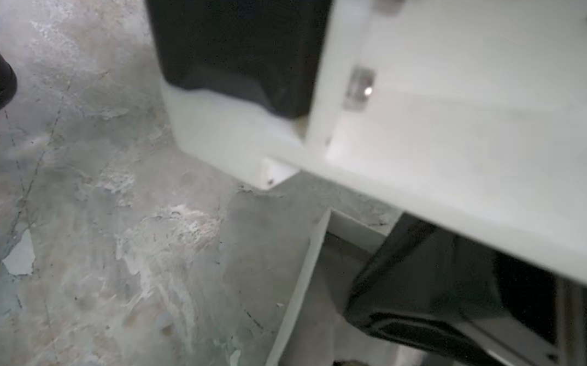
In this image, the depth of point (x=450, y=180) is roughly 2.4 inches.
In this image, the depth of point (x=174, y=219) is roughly 7.0 inches.
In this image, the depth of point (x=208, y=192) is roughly 7.4 inches.
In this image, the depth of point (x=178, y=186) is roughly 7.3 inches.
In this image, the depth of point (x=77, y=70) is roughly 8.0 inches.
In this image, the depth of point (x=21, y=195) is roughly 6.6 inches.
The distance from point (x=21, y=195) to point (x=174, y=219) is 3.2 inches.
